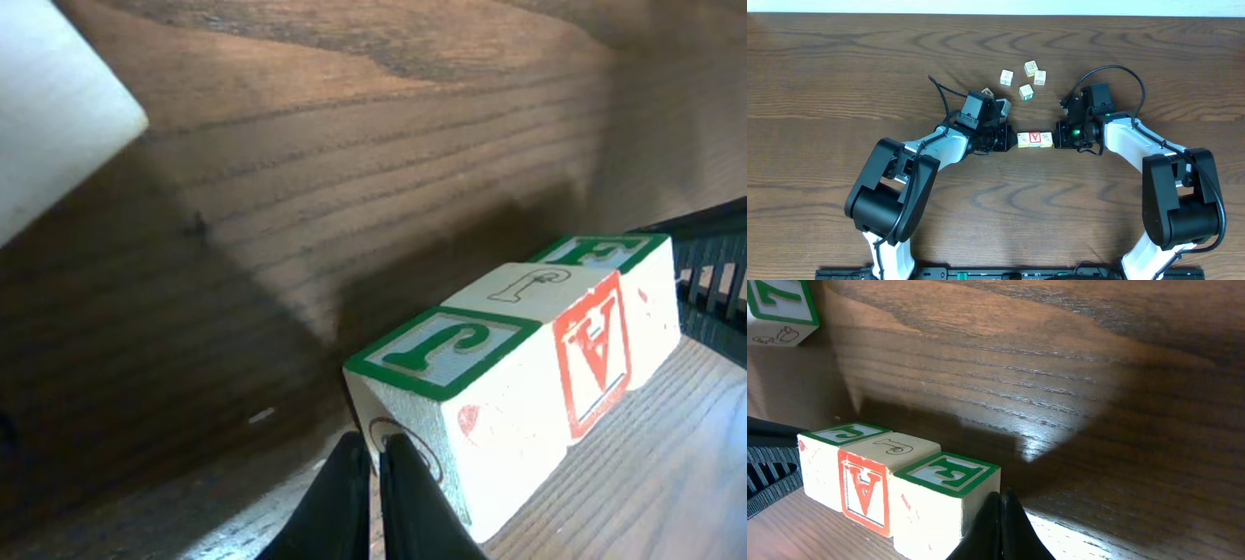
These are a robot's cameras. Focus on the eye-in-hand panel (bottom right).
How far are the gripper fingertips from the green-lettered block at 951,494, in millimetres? 22 millimetres.
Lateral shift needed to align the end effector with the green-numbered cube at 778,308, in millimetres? Left 106 millimetres.
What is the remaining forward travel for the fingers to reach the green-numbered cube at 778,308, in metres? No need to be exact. 0.06 metres.
